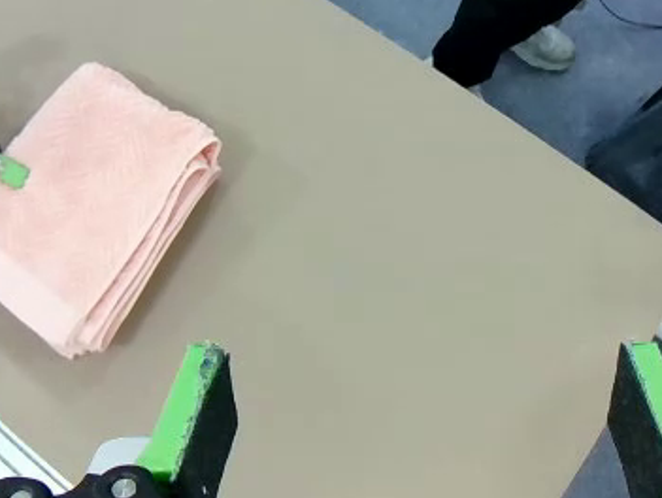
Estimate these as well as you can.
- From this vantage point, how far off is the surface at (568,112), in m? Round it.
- Around 1.72 metres.
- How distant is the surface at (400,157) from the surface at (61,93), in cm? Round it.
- About 37 centimetres, straight-line.
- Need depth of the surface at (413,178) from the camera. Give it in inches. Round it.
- Roughly 28 inches.
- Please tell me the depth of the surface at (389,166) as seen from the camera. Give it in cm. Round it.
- 72 centimetres.
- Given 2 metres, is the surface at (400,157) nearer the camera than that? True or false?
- True.
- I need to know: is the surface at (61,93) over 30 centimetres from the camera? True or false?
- True.
